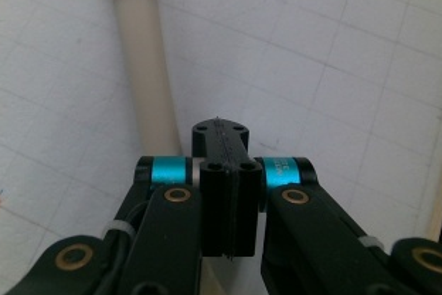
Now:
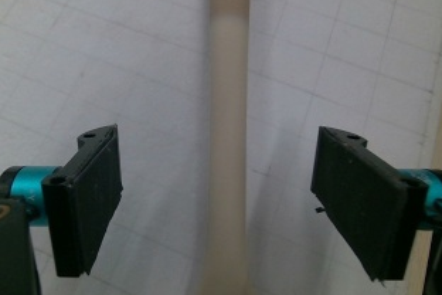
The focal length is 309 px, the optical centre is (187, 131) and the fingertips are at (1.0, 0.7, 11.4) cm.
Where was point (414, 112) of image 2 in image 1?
[433, 85]
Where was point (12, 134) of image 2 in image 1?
[5, 103]
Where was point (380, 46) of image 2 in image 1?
[400, 13]
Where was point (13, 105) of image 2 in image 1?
[6, 73]
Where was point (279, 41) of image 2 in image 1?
[291, 8]
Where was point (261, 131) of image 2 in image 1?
[269, 102]
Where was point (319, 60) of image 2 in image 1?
[333, 28]
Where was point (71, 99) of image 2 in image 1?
[68, 67]
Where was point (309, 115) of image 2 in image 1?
[321, 86]
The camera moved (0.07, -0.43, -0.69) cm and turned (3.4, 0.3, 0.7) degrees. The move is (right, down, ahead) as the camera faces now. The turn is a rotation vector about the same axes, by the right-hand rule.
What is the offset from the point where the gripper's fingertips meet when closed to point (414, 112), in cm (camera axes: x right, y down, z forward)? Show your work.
In image 1: (433, 85)
Lens distortion: small
Corrected for the turn = (433, 85) rotated by (-3.4, -0.3, -0.7) degrees = (428, 101)
Shift in x = 428 − 414 = 14 px
Pixels from centre = 428 − 187 = 241 px
Depth = (focal length × move right − pixels from centre × move ahead) ÷ shift = (309 × 0.07 − 241 × (-0.69)) ÷ 14 = (21.63 − (-166.29)) ÷ 14 = 187.92 ÷ 14 = 13.4 cm
Right of the camera ≈ 10.0 cm
Down from the camera ≈ -0.8 cm
Offset = (right, down, depth) − fingertips = (10.0, -0.8, 13.4) − (1.0, 0.7, 11.4) = (9.0, -1.5, 2.0) cm
Would the fingertips close on that exact spot? no
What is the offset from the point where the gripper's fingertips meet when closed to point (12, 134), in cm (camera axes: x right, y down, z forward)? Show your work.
In image 1: (5, 103)
Lens distortion: small
Corrected for the turn = (5, 103) rotated by (-3.4, -0.3, -0.7) degrees = (3, 124)
Shift in y = 124 − 134 = -10 px
Pixels from centre = 124 − 131 = -7 px
Depth = (focal length × move down − pixels from centre × move ahead) ÷ shift = (309 × (-0.43) − (-7) × (-0.69)) ÷ (-10) = (-132.87 − 4.83) ÷ (-10) = -137.7 ÷ (-10) = 13.8 cm
Right of the camera = (x − centre x) × depth ÷ focal length = (12 − 187) × 13.8 ÷ 309 = -7.8 cm
Down from the camera = (y − centre y) × depth ÷ focal length = (134 − 131) × 13.8 ÷ 309 = 0.1 cm
Offset = (right, down, depth) − fingertips = (-7.8, 0.1, 13.8) − (1.0, 0.7, 11.4) = (-8.8, -0.6, 2.4) cm
Would the fingertips close on that exact spot? no
